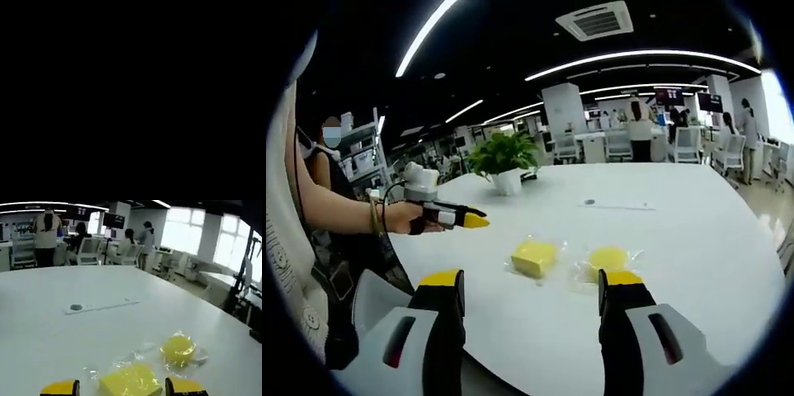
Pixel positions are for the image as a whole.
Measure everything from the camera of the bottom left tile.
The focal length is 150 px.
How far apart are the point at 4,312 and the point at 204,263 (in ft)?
16.882

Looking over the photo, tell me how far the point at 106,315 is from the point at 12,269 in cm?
281.2

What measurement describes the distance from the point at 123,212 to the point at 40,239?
528.6 centimetres

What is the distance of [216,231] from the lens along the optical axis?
13.487 feet

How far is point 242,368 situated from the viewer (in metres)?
0.333

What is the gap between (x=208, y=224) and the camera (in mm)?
4270

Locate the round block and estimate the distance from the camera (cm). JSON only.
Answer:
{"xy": [178, 350], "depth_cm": 32.6}

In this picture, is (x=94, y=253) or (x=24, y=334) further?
(x=94, y=253)

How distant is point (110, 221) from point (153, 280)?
3.064 metres

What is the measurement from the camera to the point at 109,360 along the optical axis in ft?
1.019

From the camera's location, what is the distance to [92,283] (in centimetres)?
72.8

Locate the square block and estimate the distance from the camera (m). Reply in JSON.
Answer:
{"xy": [131, 387], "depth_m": 0.211}

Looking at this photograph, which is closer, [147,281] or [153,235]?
[147,281]

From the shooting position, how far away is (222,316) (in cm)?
66.0

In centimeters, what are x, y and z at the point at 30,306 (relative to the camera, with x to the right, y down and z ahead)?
(-33.4, 2.5, 43.1)

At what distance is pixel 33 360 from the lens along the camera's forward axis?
0.252m

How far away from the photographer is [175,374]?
300mm

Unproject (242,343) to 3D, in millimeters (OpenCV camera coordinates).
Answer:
(439, 167, 461)

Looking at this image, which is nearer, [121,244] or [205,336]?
[205,336]
